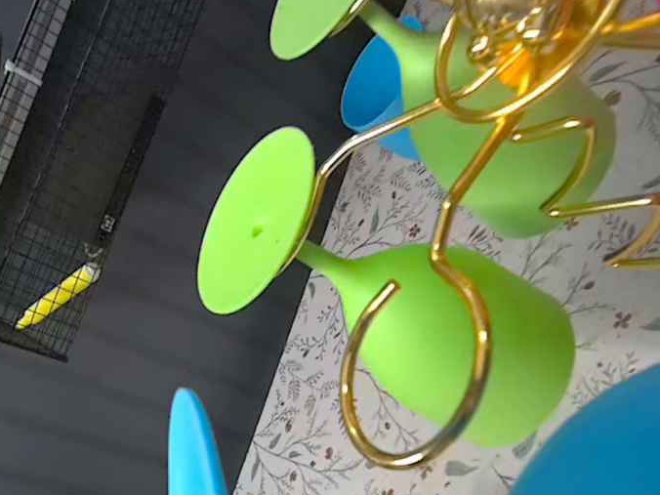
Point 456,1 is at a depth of 20.4 centimetres.
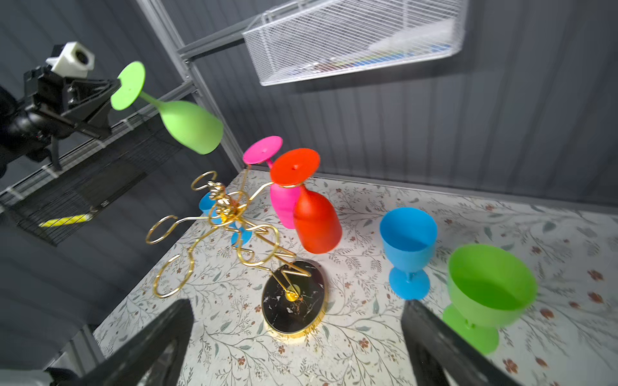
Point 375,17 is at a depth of 33.8 centimetres.
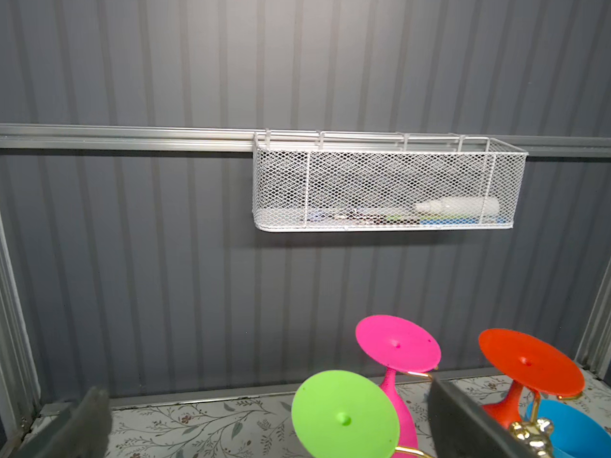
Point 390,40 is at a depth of 51.8 centimetres.
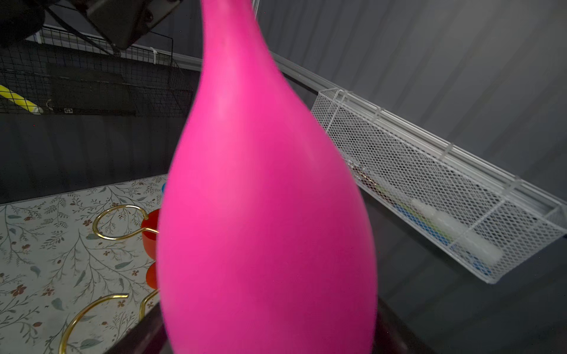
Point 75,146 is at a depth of 56.2 centimetres.
